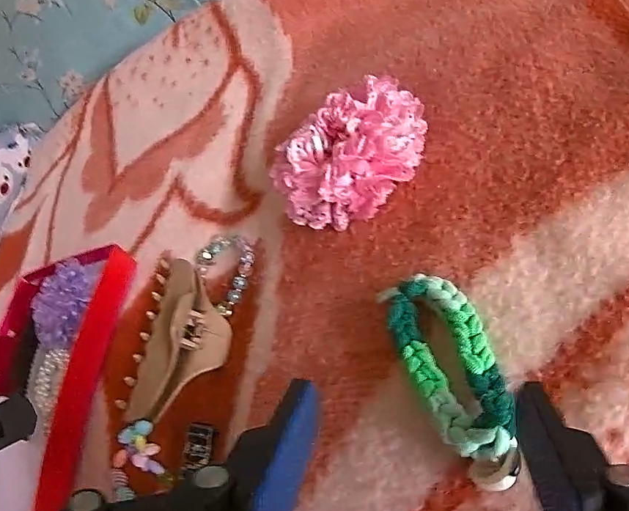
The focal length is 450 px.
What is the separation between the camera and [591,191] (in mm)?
160

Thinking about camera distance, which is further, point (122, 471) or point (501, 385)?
point (122, 471)

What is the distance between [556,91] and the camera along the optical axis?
7.82 inches

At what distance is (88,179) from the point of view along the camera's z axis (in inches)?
19.22

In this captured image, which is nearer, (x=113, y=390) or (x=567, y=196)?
(x=567, y=196)

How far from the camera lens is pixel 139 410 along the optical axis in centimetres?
24.2

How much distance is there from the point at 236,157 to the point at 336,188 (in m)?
0.173

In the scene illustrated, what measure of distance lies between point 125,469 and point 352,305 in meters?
0.182

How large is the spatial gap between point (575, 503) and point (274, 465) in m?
0.058

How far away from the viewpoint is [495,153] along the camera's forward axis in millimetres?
204

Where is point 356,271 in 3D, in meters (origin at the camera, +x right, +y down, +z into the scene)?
(0.021, 0.008, 0.220)

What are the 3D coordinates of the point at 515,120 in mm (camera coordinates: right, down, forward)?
(99, -70, 206)

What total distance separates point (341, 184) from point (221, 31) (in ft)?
0.977

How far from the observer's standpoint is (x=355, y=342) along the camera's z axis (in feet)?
0.635

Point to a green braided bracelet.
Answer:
[447,364]

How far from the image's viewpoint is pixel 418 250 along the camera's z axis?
201 millimetres

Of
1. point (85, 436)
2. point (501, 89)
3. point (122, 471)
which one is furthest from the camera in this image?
point (85, 436)

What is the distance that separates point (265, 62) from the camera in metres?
0.400

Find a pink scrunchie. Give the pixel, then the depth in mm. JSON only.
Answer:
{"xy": [352, 152], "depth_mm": 229}
